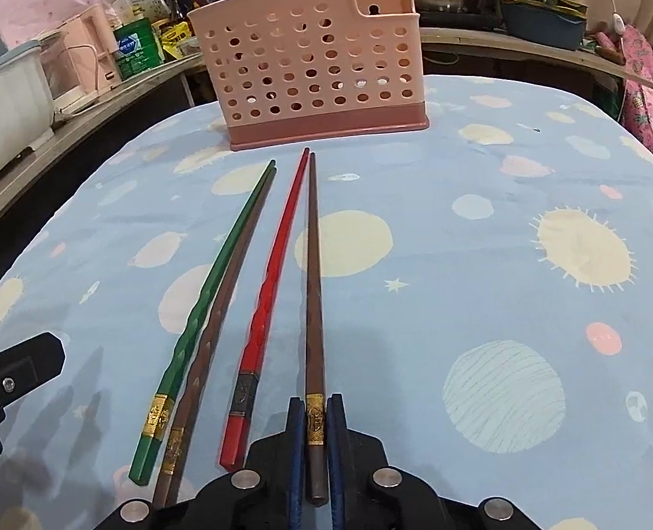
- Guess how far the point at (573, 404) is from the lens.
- 0.105m
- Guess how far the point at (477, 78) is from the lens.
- 0.425m
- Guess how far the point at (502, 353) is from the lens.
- 0.128m
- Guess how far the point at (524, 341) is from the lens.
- 0.130m
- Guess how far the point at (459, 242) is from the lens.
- 0.178m
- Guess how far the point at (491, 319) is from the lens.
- 0.141m
